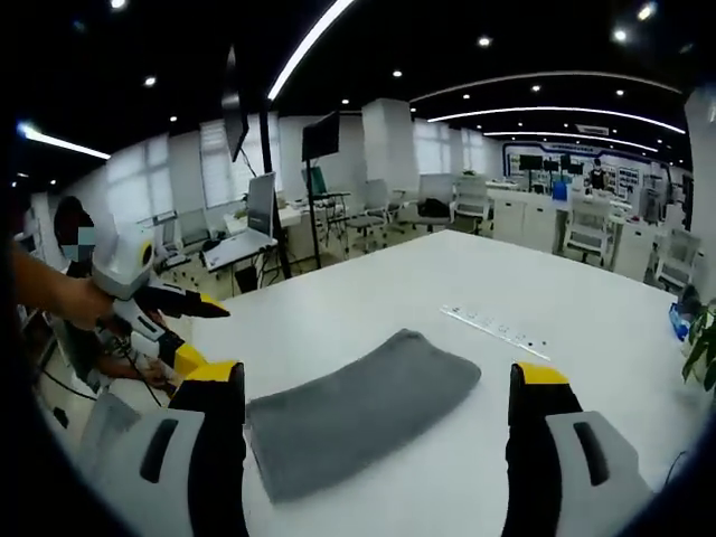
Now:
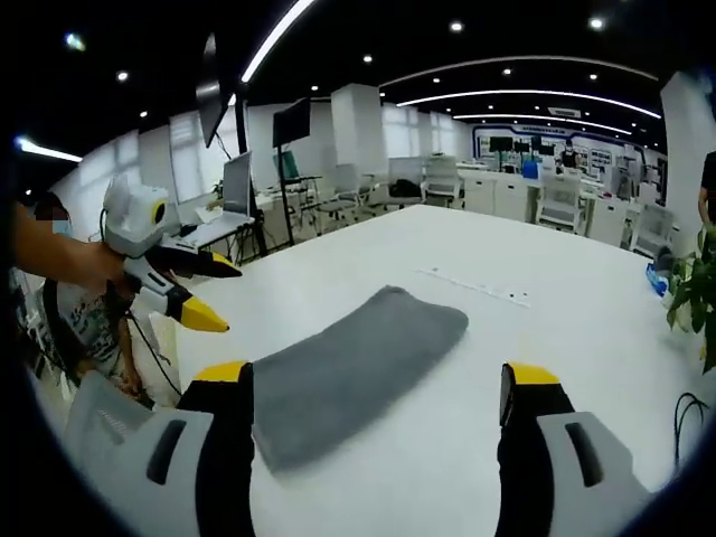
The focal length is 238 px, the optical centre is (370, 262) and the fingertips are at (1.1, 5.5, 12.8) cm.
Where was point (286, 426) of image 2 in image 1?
[289, 464]
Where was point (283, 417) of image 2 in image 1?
[286, 455]
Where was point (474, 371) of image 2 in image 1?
[482, 423]
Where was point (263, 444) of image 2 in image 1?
[265, 477]
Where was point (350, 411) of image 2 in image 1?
[353, 453]
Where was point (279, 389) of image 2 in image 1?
[282, 429]
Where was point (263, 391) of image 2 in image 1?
[266, 427]
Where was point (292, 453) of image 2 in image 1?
[294, 487]
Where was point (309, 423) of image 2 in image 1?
[312, 462]
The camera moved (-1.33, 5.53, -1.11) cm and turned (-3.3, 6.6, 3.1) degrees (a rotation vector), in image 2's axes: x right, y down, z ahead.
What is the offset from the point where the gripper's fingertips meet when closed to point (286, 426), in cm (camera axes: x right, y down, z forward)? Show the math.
Same point in image 1: (289, 464)
Lens distortion: too large to triangulate
Estimated depth ≈ 21.9 cm
Right of the camera ≈ -9.9 cm
Down from the camera ≈ 19.5 cm
Offset = (right, down, depth) − fingertips = (-9.9, 19.5, 21.9) − (1.1, 5.5, 12.8) = (-11.0, 14.0, 9.1) cm
Between the fingers? no
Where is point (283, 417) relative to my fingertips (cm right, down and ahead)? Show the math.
Same point in image 1: (286, 455)
Lens distortion: too large to triangulate
Estimated depth ≈ 22.9 cm
Right of the camera ≈ -10.6 cm
Down from the camera ≈ 18.9 cm
Offset = (right, down, depth) − fingertips = (-10.6, 18.9, 22.9) − (1.1, 5.5, 12.8) = (-11.7, 13.4, 10.1) cm
Between the fingers? no
